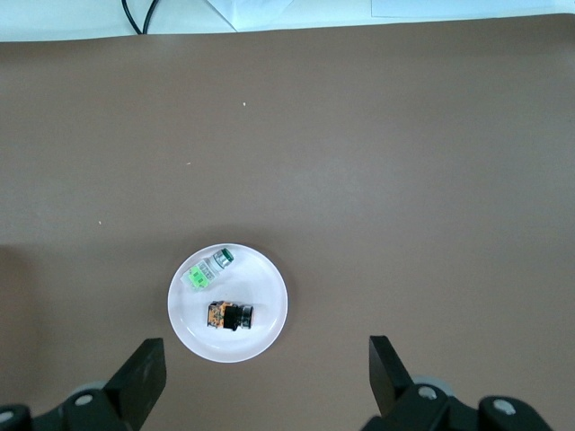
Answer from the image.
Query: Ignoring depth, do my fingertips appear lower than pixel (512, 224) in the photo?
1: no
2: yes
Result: 2
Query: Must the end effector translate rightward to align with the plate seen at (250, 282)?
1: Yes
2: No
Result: 2
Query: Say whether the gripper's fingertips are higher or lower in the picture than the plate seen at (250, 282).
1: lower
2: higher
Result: 1
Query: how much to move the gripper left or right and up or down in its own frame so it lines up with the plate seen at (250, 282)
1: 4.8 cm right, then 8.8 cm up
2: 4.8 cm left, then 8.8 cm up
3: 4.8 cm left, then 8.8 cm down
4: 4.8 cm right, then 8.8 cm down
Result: 3
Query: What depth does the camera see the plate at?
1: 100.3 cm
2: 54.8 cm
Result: 2
